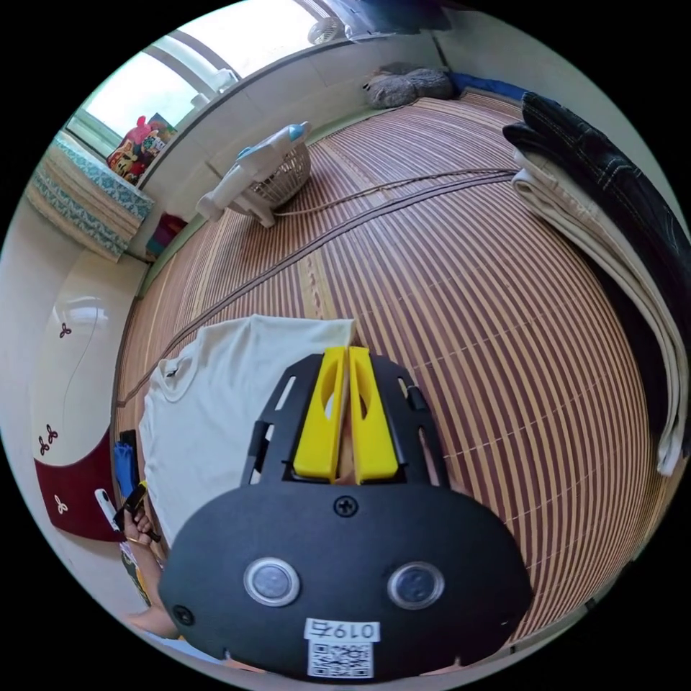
the spot at (317, 193) observed depth: 403 millimeters
camera range to the spot at (419, 273): 229 millimeters
shallower of the spot at (360, 315) and the spot at (479, 386): The spot at (479, 386)
the spot at (341, 243) depth (from camera): 299 millimeters
distance from the spot at (226, 383) to the spot at (419, 273): 337 millimeters
depth at the spot at (226, 383): 304 millimeters
the spot at (229, 453) z distance from camera: 263 millimeters
the spot at (341, 243) / the spot at (479, 386) distance: 281 millimeters
